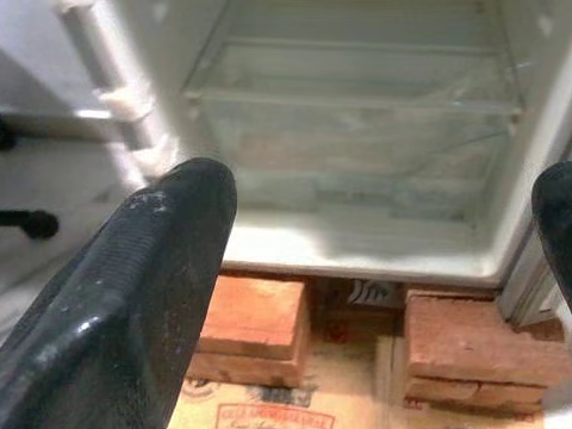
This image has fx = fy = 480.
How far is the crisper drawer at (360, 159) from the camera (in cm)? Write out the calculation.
Real span ≈ 34.5 cm
Opposite edges: (220, 153), (488, 166)
Apparent span = sqrt((488 - 220)^2 + (166 - 153)^2) = 268 px
Distance from the camera = focal length * real span / apparent span = 480 * 34.5 / 268 = 61.8 cm
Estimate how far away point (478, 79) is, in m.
0.56
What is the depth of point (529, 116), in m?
0.50
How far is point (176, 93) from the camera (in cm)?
51.8
